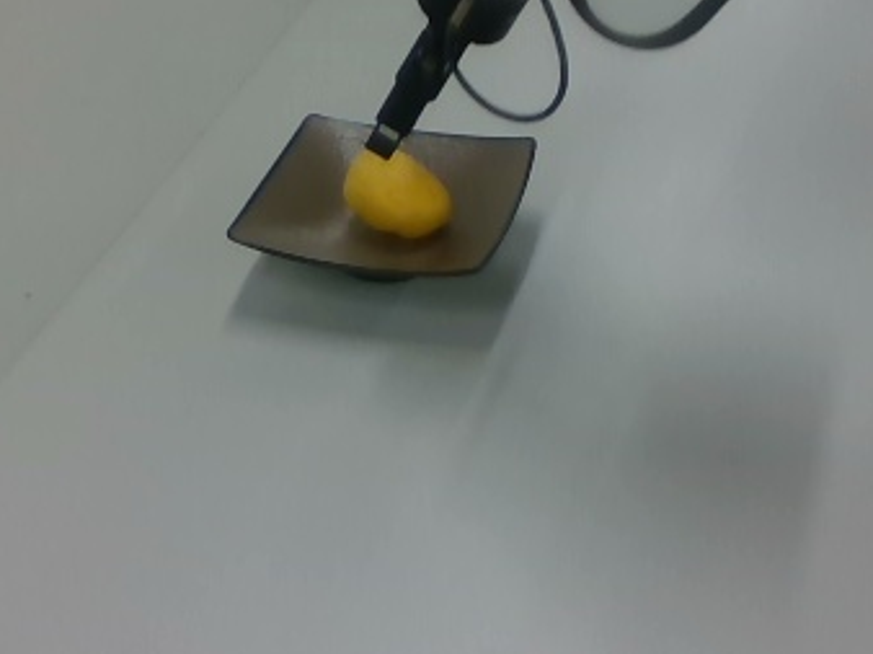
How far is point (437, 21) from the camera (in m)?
1.114
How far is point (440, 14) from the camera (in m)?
1.110
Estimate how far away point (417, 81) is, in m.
1.112
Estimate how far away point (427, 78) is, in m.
1.108
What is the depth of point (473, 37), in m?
1.115
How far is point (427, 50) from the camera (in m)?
1.127
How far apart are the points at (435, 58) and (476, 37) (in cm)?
3.2
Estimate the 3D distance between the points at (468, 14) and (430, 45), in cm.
3.9
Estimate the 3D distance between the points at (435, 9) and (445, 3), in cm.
1.1
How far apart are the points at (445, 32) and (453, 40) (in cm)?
0.8
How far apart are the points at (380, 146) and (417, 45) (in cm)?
8.0
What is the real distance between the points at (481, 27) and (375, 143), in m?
0.123
